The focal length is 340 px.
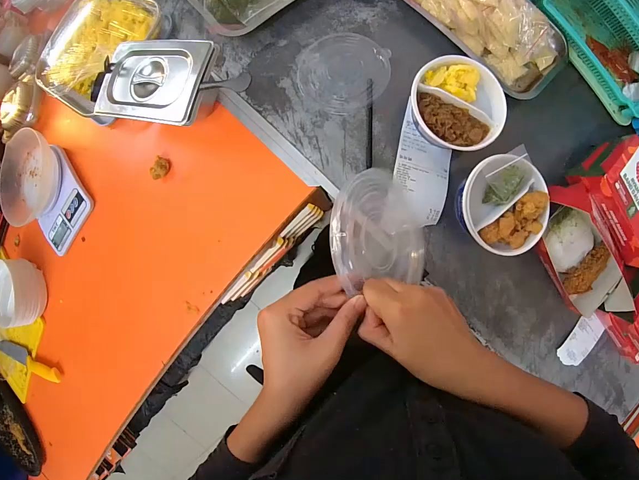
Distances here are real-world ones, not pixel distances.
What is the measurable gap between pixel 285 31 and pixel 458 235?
410mm

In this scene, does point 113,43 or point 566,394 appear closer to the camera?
point 566,394

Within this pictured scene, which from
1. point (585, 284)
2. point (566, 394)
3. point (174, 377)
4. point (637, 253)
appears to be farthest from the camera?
point (174, 377)

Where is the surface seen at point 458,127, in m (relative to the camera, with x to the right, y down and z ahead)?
(0.176, -0.149, 0.395)

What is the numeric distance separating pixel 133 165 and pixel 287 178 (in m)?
0.265

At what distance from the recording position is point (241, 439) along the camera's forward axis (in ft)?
0.838

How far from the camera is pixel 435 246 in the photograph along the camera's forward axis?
46.1 cm

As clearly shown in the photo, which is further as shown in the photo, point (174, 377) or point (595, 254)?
point (174, 377)

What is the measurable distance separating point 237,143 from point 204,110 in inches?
3.04

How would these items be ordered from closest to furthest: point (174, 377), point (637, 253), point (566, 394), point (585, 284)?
point (566, 394)
point (637, 253)
point (585, 284)
point (174, 377)

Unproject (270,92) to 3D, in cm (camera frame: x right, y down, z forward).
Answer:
(-7.7, -21.6, 46.1)

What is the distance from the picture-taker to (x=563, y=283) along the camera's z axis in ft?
1.378

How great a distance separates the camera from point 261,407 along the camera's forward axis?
9.98 inches

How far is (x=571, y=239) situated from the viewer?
1.297 feet

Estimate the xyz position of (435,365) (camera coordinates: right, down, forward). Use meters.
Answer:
(0.085, 0.094, 0.229)

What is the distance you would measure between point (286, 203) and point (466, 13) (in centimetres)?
38.3

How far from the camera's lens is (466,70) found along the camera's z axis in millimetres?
371

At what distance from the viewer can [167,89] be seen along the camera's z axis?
1.208ft

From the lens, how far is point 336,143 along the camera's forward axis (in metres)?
0.458

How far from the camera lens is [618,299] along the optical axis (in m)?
0.377

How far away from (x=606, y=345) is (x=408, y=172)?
0.518 m

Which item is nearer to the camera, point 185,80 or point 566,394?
point 566,394

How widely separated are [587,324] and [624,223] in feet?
0.719
